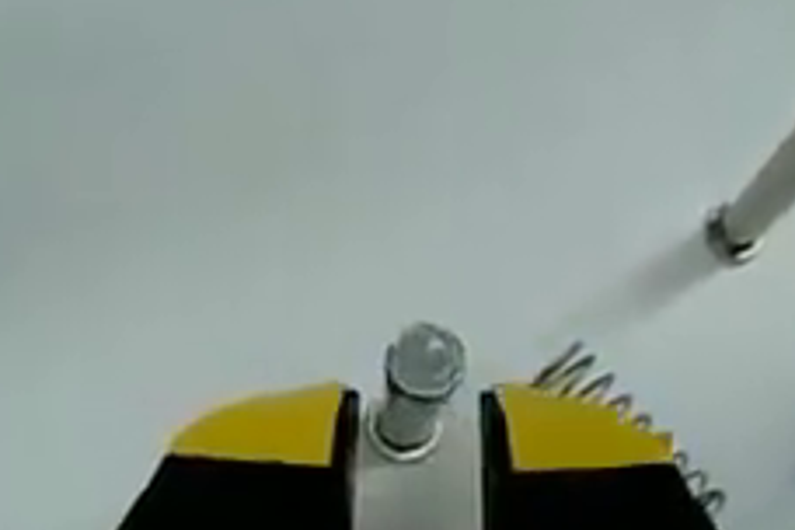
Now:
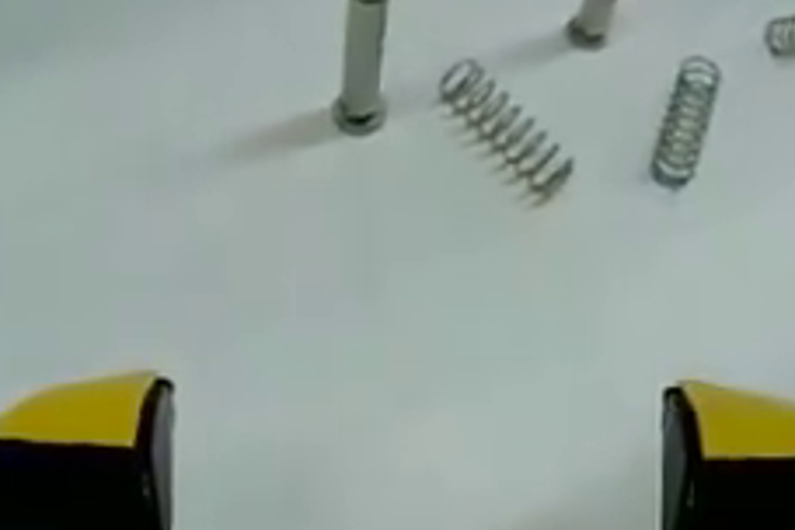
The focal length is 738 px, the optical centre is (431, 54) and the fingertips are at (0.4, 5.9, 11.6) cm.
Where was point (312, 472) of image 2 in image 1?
out of view
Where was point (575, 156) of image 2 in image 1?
[713, 461]
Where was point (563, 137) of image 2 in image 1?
[700, 433]
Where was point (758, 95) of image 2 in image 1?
out of view
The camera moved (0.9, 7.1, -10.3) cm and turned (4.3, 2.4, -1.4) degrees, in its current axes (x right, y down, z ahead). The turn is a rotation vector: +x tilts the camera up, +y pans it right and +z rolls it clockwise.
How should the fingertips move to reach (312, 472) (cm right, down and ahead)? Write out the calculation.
Match in image 1: out of view, so can't triangulate
Depth ≈ 16.0 cm
Right of the camera ≈ -2.9 cm
Down from the camera ≈ 10.4 cm
Offset = (right, down, depth) - fingertips = (-2.9, 10.4, 16.0) - (0.4, 5.9, 11.6) = (-3.3, 4.5, 4.4) cm
Would the fingertips close on that exact spot? no
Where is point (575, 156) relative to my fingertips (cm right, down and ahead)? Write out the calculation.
Match in image 1: (713, 461)
Lens distortion: too large to triangulate
Depth ≈ 24.0 cm
Right of the camera = (x - centre x) × depth / focal length = (575 - 431) × 24.0 / 738 = 4.7 cm
Down from the camera = (y - centre y) × depth / focal length = (156 - 54) × 24.0 / 738 = 3.3 cm
Offset = (right, down, depth) - fingertips = (4.7, 3.3, 24.0) - (0.4, 5.9, 11.6) = (4.3, -2.6, 12.4) cm
Would the fingertips close on that exact spot? no
